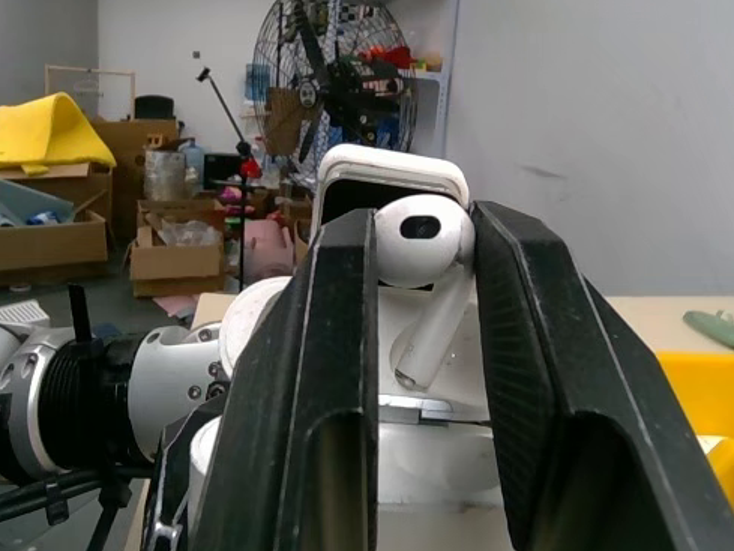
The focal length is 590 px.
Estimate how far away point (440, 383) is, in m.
0.110
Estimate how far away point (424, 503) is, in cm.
10.0
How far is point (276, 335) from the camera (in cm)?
6.5
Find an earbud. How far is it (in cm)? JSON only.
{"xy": [424, 231], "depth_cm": 9.7}
